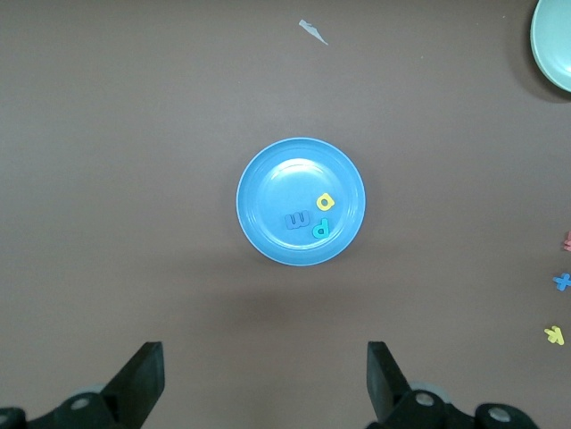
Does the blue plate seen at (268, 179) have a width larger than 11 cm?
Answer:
Yes
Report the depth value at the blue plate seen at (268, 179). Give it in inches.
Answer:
~21.3 in
